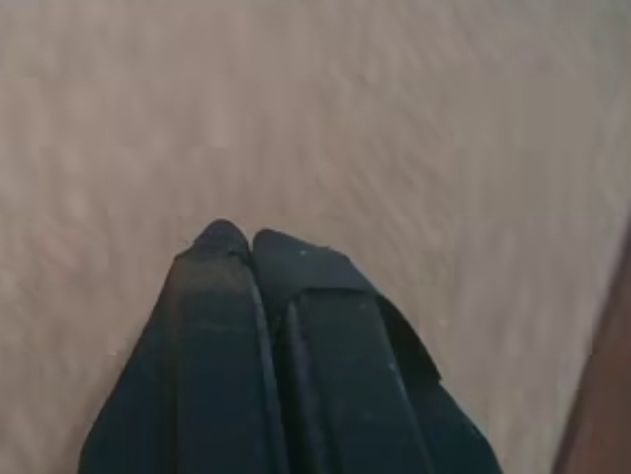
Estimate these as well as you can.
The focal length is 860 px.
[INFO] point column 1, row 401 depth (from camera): 4 inches
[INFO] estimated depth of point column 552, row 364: 5 inches
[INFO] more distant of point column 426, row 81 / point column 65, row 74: Point column 426, row 81
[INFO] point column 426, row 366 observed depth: 3 inches
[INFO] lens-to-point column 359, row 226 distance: 6 inches
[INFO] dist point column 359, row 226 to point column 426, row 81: 2 inches
